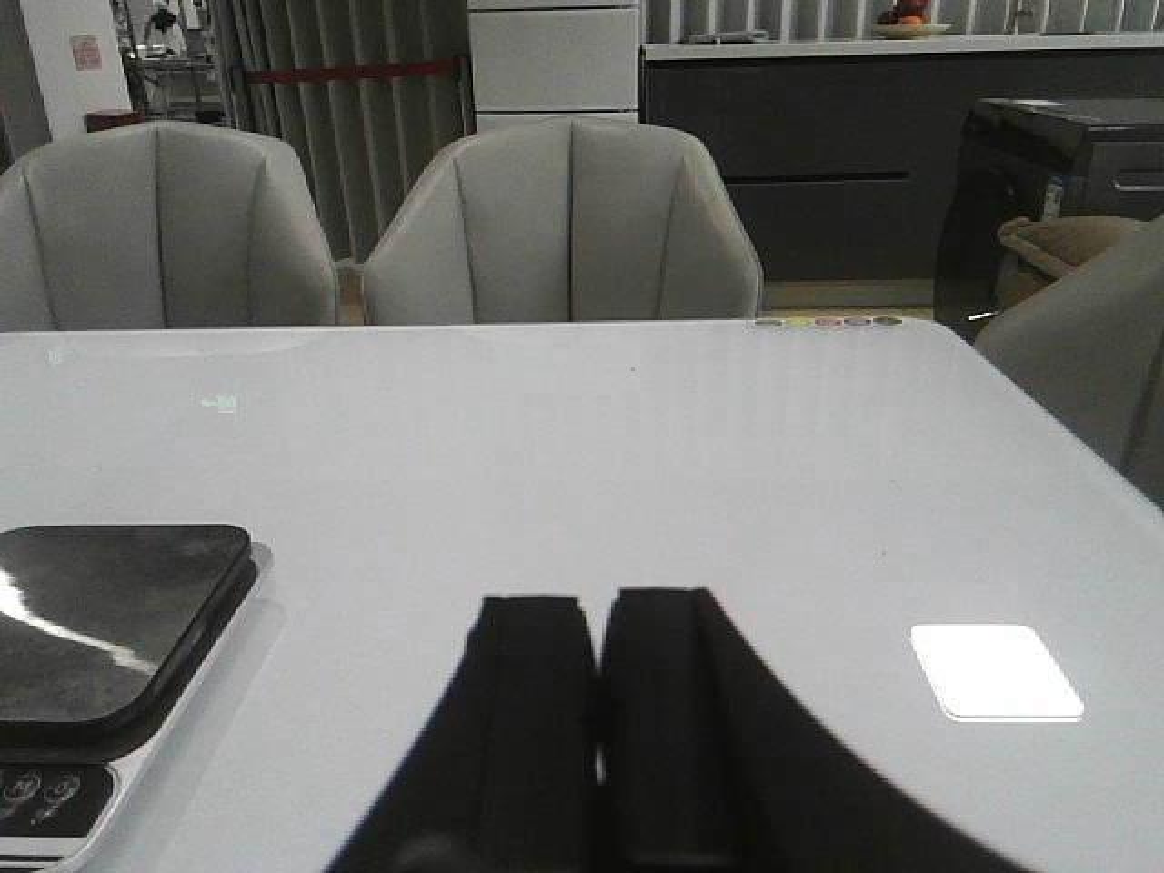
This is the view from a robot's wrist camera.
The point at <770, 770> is 8.1 in above the work surface.
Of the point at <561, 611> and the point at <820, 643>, the point at <820, 643> is lower.
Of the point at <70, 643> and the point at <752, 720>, the point at <752, 720> is higher.
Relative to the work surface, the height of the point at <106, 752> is 1.0 in.
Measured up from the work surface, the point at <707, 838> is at 7.9 in.
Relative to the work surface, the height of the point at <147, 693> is 1.4 in.
